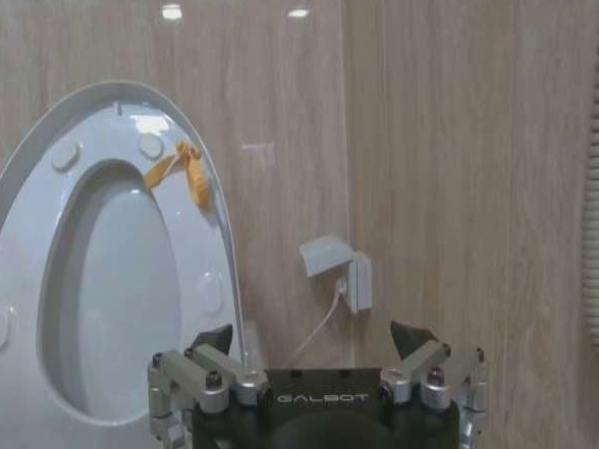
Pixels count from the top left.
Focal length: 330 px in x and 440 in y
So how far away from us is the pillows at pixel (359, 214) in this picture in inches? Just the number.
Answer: Can't see any pillows
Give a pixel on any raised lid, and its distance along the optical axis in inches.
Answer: (105, 290), 21.7 inches
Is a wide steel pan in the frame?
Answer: Nope
